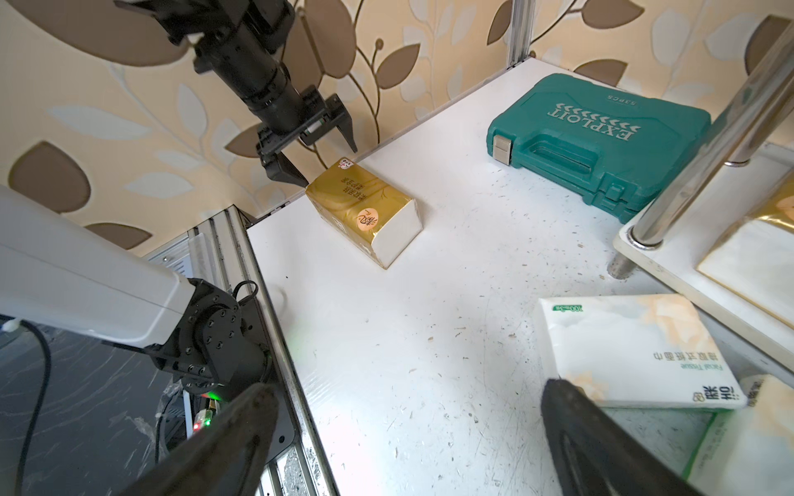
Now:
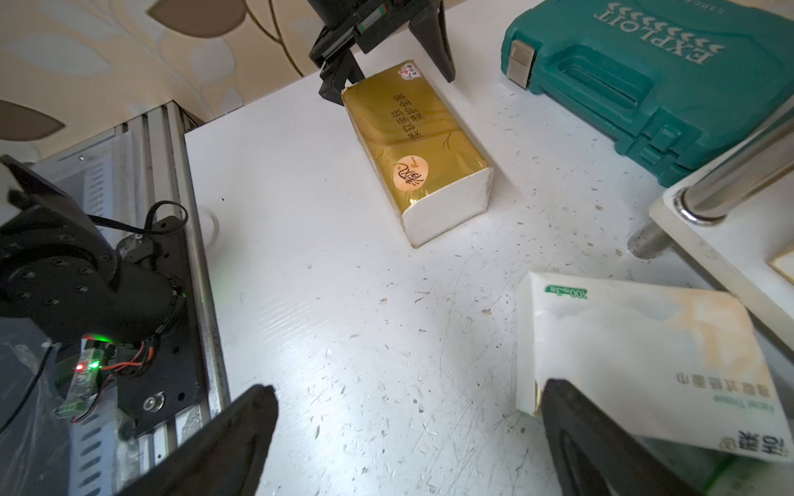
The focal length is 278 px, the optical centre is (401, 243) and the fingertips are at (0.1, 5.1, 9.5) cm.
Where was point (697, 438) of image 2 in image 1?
[677, 396]
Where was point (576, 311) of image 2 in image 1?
[577, 321]
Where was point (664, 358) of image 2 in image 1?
[643, 344]
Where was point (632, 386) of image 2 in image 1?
[626, 366]
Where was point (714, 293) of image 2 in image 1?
[669, 295]
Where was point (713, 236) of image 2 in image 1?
[657, 256]
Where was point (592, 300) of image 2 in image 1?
[586, 311]
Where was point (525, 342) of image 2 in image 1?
[546, 353]
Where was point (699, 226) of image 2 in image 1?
[647, 251]
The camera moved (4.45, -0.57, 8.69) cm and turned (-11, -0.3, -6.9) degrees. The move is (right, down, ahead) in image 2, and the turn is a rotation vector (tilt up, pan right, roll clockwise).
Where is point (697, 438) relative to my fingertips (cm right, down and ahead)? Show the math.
In image 1: (677, 396)
Lens distortion: small
Without the rotation = (677, 396) rotated by (11, 0.3, 6.9) degrees = (639, 361)
Disparity in y = 361 - 438 = -77 px
Pixels from centre = 361 - 243 = 118 px
Depth = (focal length * move down - pixels from centre * move ahead) / disparity = (278 * (-0.57) - 118 * 8.69) / (-77) = (-158.46 - 1025.42) / (-77) = -1183.88 / (-77) = 15.4 cm
Right of the camera ≈ 16.4 cm
Down from the camera ≈ 10.1 cm
From the fingertips = (right, down, depth) - fingertips = (16.4, 10.1, 15.4) - (0.1, 5.1, 9.5) = (16.3, 5.0, 5.9) cm
Between the fingers? no
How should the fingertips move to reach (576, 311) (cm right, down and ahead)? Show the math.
In image 1: (577, 321)
Lens distortion: small, but non-square pixels can throw off triangulation
Depth by eye ≈ 18.8 cm
Right of the camera ≈ 11.8 cm
Down from the camera ≈ 4.3 cm
From the fingertips = (right, down, depth) - fingertips = (11.8, 4.3, 18.8) - (0.1, 5.1, 9.5) = (11.7, -0.8, 9.3) cm
Between the fingers? no
